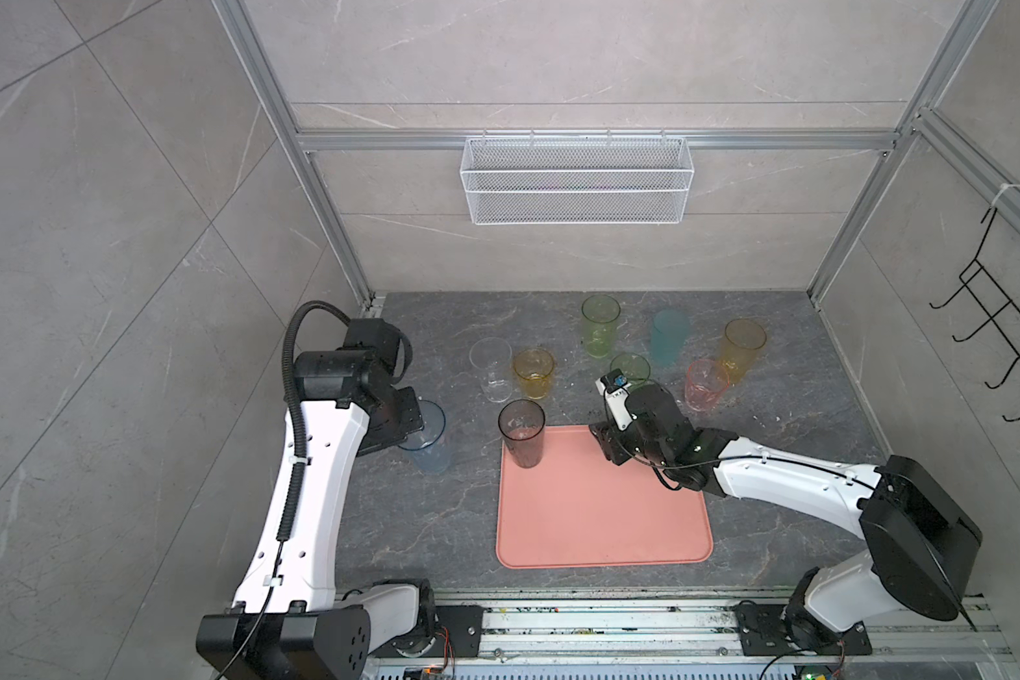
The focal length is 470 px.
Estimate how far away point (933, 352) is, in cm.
89.9
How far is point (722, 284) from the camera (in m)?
1.276
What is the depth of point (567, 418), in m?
1.003
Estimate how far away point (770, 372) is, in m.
1.084
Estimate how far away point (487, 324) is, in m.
1.171
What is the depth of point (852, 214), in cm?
108.4
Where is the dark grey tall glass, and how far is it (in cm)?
(517, 417), 84.1 cm
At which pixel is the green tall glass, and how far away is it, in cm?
(600, 318), 100.0 cm
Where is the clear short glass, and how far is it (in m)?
(491, 356), 1.107 m
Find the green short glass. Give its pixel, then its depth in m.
(635, 368), 1.008 m
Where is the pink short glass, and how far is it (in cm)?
(705, 386), 103.3 cm
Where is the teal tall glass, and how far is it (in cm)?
(673, 324), 102.1 cm
